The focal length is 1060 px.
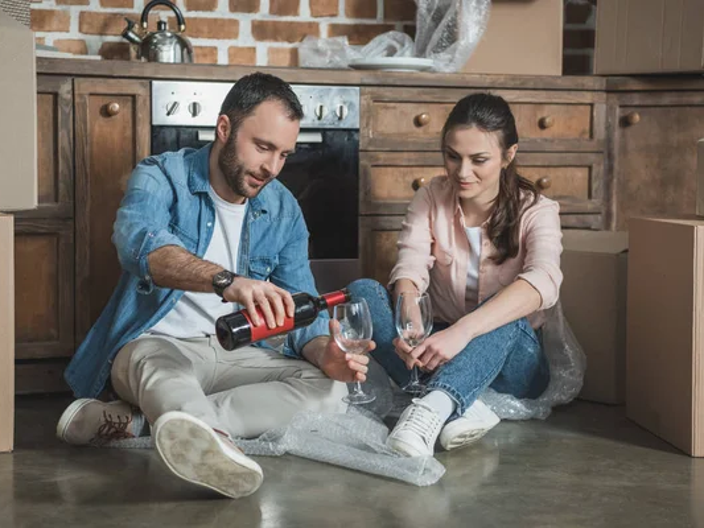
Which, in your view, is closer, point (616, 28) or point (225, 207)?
point (225, 207)

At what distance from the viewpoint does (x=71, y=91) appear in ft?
9.63

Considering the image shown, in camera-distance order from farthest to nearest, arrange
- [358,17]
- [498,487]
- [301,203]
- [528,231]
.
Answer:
1. [358,17]
2. [301,203]
3. [528,231]
4. [498,487]

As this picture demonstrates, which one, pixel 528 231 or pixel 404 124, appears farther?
pixel 404 124

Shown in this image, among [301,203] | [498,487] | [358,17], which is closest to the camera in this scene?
[498,487]

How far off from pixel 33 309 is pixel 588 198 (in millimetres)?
1729

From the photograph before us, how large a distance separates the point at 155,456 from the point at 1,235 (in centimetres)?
59

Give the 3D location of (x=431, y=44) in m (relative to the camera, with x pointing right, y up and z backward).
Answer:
(0.26, 0.72, -3.45)

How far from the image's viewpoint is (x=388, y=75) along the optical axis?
10.4 ft

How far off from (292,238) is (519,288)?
573 millimetres

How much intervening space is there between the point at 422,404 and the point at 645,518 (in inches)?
22.2

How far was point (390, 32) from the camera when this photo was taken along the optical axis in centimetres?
356

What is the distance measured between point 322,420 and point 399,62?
4.15 feet

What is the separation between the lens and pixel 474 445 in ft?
8.11

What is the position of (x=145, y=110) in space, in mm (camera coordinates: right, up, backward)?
(-583, 435, -2988)

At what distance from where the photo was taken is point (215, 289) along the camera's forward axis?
6.88 feet

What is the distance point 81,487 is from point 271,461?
42 centimetres

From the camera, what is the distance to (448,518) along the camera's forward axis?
1.96 metres

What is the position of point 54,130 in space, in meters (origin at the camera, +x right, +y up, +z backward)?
(-0.83, 0.37, -2.95)

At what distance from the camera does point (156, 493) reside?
208cm

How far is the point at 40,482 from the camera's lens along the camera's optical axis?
2.13 m

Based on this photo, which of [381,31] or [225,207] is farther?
[381,31]

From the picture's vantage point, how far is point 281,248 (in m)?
2.62
